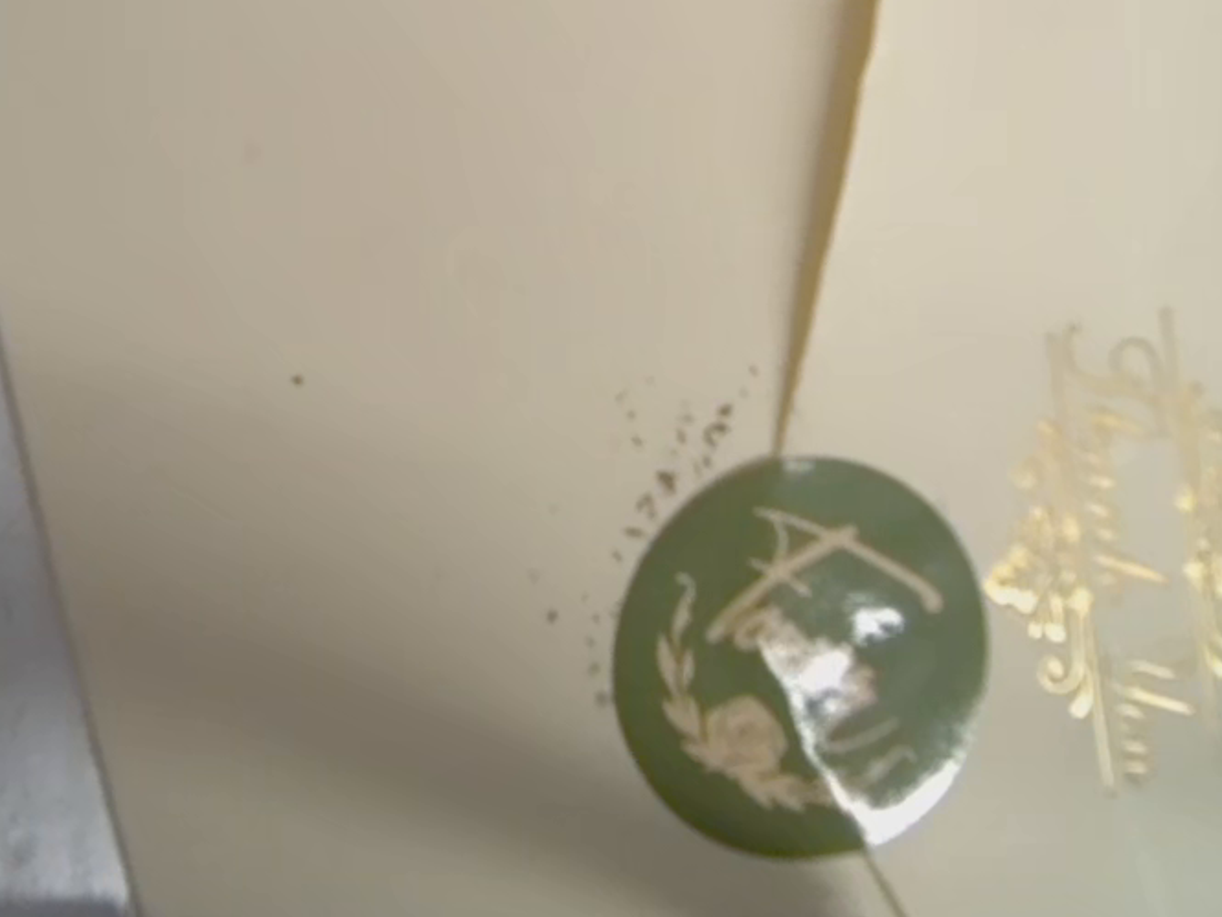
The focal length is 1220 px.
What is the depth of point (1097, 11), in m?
0.10
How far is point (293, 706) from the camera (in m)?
0.10
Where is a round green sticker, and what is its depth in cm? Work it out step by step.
Position in the image: (796, 656)
Edges: (736, 849), (864, 463)
Size in pixels = sqrt((864 - 736)^2 + (849 - 463)^2) = 407 px
Actual size ≈ 3.1 cm
Distance = focal length * actual size / size in pixels = 1220 * 3.1 / 407 = 9.3 cm
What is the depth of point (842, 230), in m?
0.10
